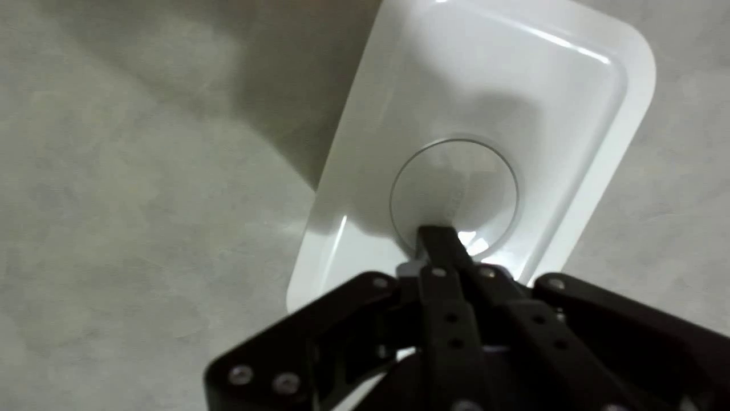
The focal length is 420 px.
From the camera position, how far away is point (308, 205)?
0.334 meters

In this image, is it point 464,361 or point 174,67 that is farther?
point 174,67

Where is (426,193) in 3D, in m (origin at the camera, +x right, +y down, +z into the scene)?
(0.026, -0.006, 0.180)

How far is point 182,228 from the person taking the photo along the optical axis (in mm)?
338

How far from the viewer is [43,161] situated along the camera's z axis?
31.9cm

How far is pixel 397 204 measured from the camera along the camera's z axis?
0.593 ft

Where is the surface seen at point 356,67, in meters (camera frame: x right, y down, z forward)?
(-0.008, -0.101, 0.302)

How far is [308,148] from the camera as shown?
1.049 feet

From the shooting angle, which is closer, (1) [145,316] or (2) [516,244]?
(2) [516,244]

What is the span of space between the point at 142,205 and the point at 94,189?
0.122 ft

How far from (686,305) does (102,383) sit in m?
0.536

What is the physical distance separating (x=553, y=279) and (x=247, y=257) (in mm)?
274

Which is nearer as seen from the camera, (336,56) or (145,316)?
(336,56)

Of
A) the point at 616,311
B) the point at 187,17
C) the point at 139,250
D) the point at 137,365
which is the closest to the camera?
the point at 616,311

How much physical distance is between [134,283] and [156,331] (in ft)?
0.161

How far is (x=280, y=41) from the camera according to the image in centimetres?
29.6

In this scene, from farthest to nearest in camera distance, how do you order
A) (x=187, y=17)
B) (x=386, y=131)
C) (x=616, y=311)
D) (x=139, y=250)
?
(x=139, y=250), (x=187, y=17), (x=386, y=131), (x=616, y=311)

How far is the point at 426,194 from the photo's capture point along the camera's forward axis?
0.180 meters

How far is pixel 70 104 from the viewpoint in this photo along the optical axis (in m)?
0.306

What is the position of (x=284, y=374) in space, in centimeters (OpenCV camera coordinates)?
(-1.7, 3.5, 8.7)

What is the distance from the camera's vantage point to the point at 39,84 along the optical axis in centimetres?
30.2

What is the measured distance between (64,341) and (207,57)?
284 mm

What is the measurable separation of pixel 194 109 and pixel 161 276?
0.473 feet
